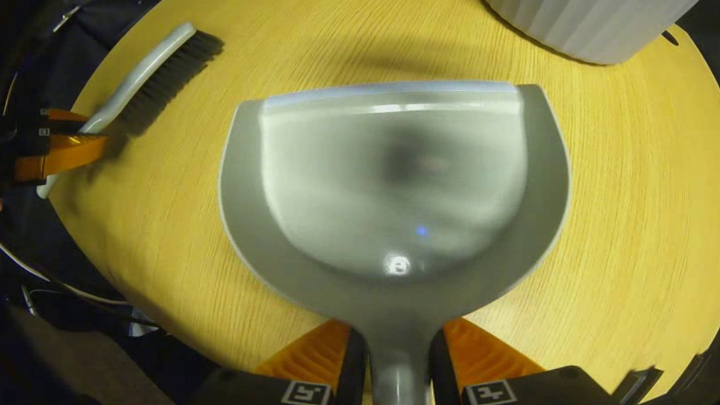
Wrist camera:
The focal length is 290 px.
**Let me know the depth of the grey dustpan at (395, 176). In millimetres, please. No need to be exact.**
164

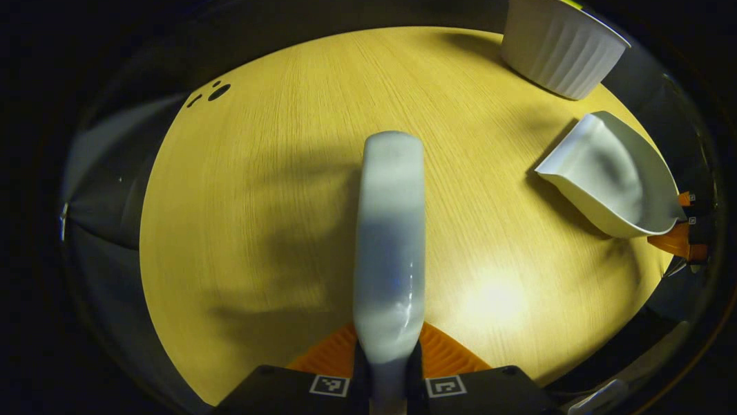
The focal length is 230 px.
**Let me know the depth of the wooden desk at (254, 211). In millimetres, please. No need to be exact.**
176

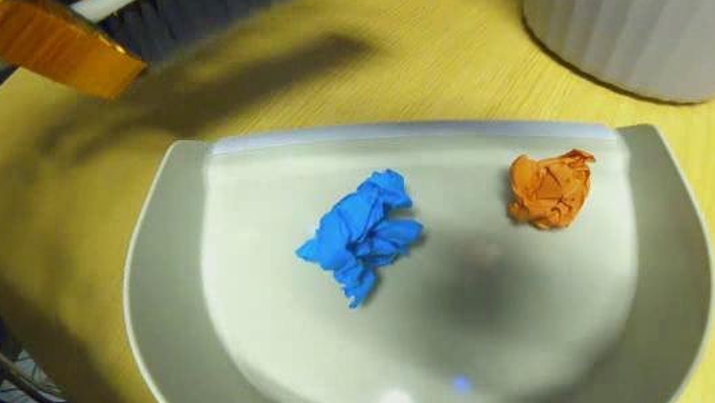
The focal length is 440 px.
**Let me know the depth of pixel (432, 299). In millimetres, please. No need to be exact.**
160

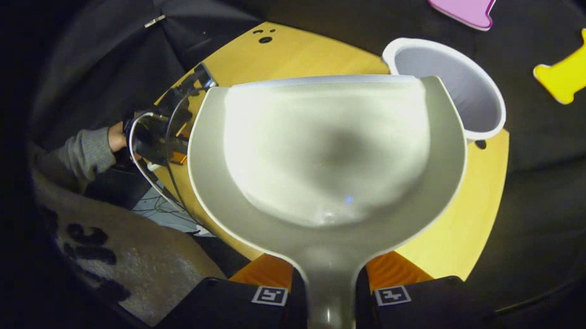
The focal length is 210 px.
**Let me know the depth of the desktop at (304, 58). In millimetres, please. No need to be exact.**
510

